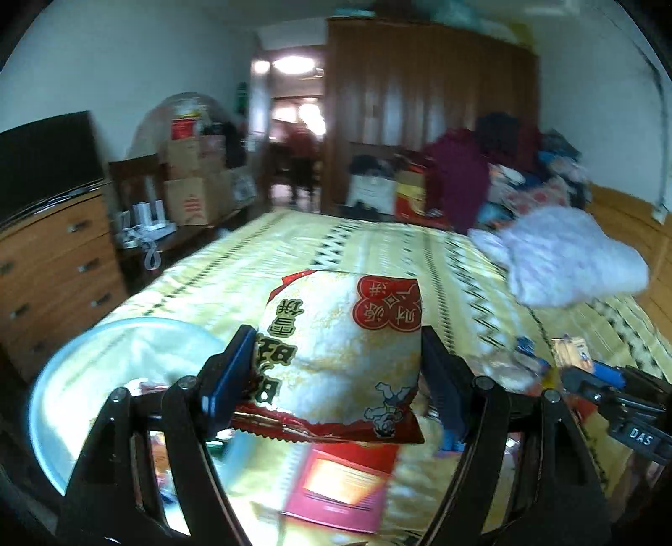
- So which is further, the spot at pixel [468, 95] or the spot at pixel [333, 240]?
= spot at pixel [468, 95]
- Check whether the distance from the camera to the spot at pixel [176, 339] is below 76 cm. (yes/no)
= Yes.
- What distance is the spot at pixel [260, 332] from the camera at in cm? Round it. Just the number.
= 11
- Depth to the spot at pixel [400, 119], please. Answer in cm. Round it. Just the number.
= 181
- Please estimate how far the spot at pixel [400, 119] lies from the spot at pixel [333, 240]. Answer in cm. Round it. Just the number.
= 145
